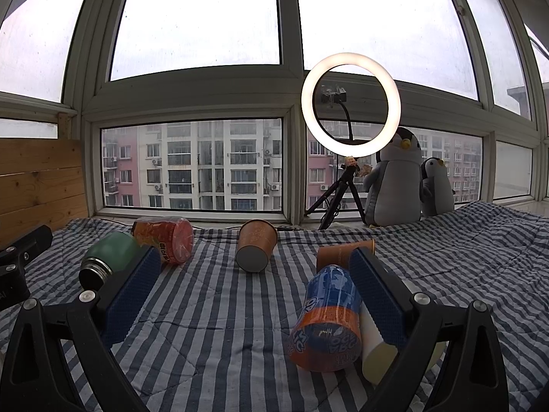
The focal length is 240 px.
Input: If an editor dragged the two together until they overlapped, respecting occlusion by depth, which of the blue-and-orange snack canister or the brown paper cup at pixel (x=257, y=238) would stay fully visible?
Output: The blue-and-orange snack canister
Input: After turning the picture upside down, would the blue-and-orange snack canister end up nearer the top edge than the brown paper cup?
Output: Yes
Input: Does the brown paper cup miss out on being the more distant of it and the blue-and-orange snack canister from the lens?
Output: No
